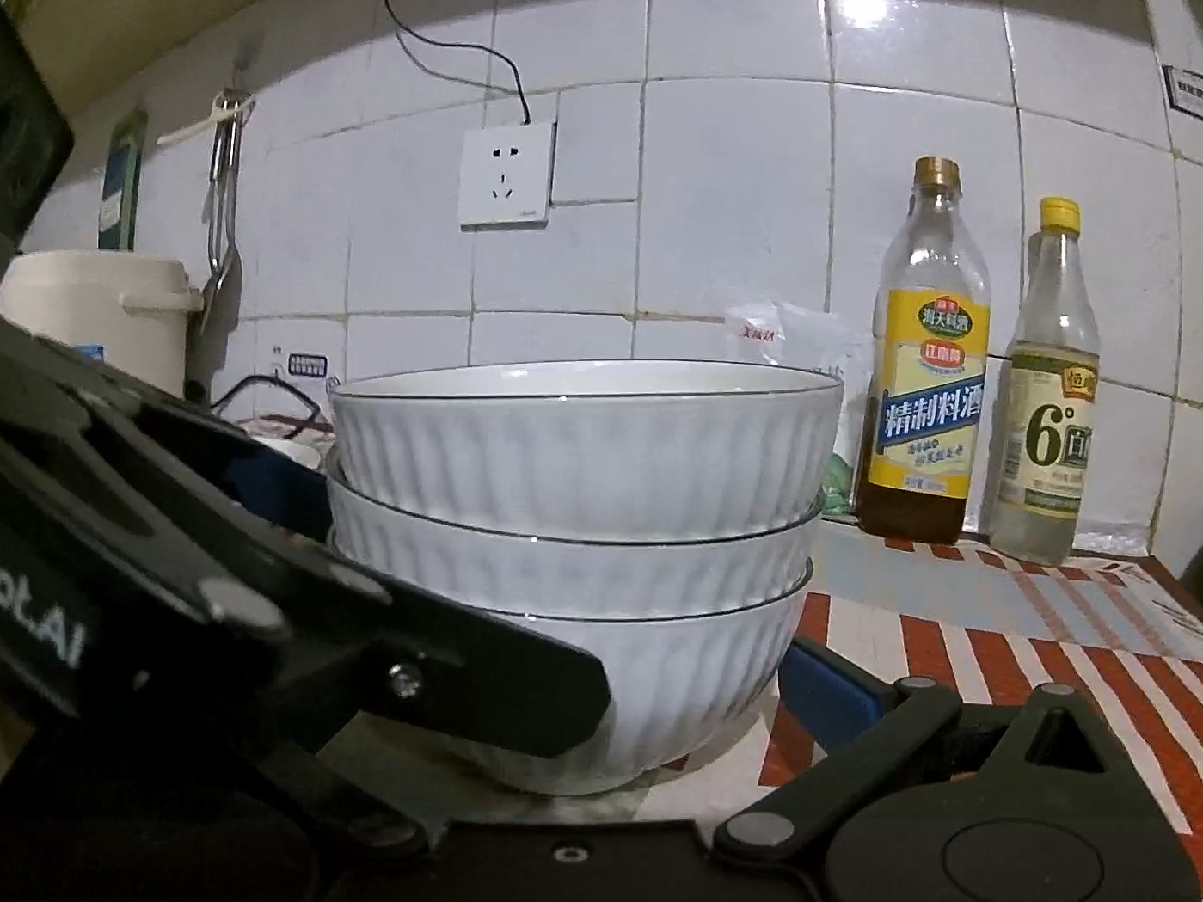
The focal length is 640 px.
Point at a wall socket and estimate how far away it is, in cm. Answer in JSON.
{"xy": [504, 165], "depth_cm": 50.5}
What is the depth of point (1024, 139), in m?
0.333
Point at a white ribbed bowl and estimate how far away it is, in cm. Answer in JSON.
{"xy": [543, 449], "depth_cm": 9.2}
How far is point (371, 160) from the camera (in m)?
0.563
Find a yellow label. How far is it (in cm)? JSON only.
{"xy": [929, 383], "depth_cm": 35.7}
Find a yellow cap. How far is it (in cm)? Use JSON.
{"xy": [1058, 211], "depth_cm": 30.4}
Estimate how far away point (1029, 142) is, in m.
0.332
